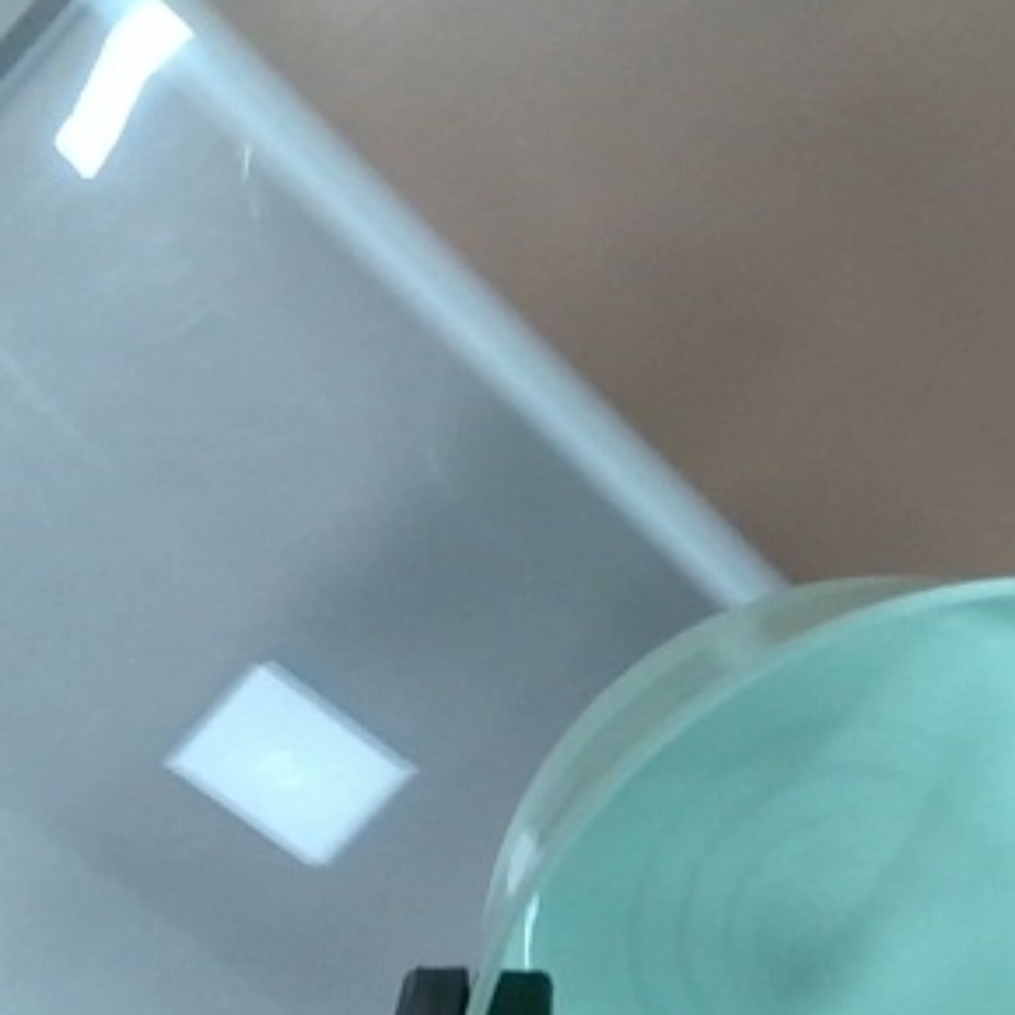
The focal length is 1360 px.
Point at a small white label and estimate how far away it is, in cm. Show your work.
Pixel: (274, 750)
Opposite edges: (216, 712), (367, 825)
Size in the image = sqrt((367 - 216)^2 + (825 - 712)^2) = 189 px
True size: about 4.6 cm
Distance from the camera = focal length * true size / size in the image = 1360 * 4.6 / 189 = 33.1 cm
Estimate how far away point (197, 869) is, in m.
0.33
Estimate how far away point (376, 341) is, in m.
0.29
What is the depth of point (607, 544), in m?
0.32
